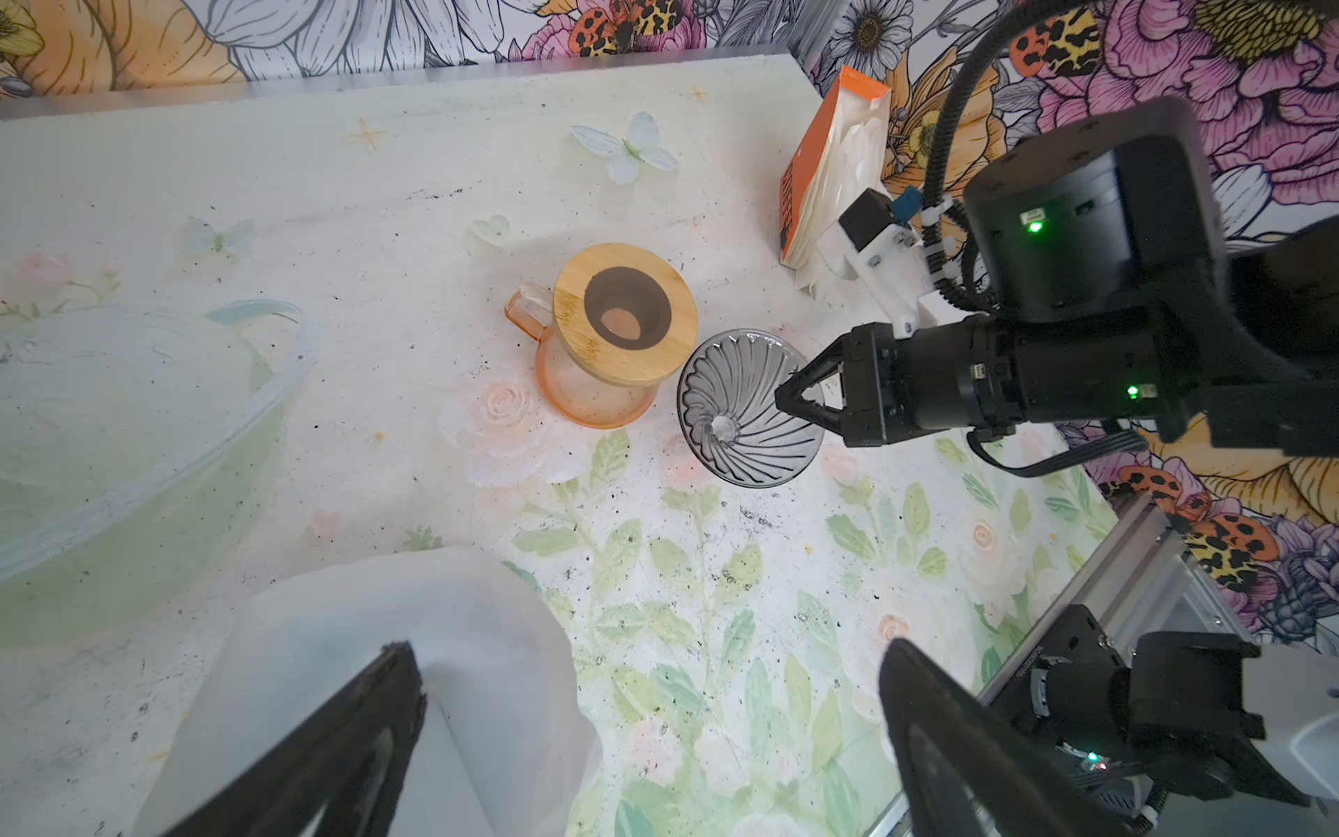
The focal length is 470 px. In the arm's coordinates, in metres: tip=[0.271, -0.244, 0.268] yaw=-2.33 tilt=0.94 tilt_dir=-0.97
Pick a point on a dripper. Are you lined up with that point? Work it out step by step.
Dripper: pixel (730, 392)
Spot straight below the gripper: (541, 653)
Gap right in the picture ≈ 0.122 m
Gap up in the picture ≈ 0.169 m
Picture right, in the arm's axes = (cos(yaw), sin(yaw)) = (cos(-2.33), sin(-2.33)) = (-0.688, -0.725)
Picture up, in the arm's axes = (-sin(yaw), cos(yaw)) = (0.725, -0.688)
Move = gap right · picture right + gap up · picture up = 0.122 · (-0.688, -0.725) + 0.169 · (0.725, -0.688) = (0.039, -0.205) m
Target = tip + move = (0.271, -0.244) + (0.039, -0.205) = (0.310, -0.449) m
Distance to move = √(0.039² + (-0.205)²) = 0.209 m
Lined up (within 0.02 m)? 0.209 ≥ 0.02, so no
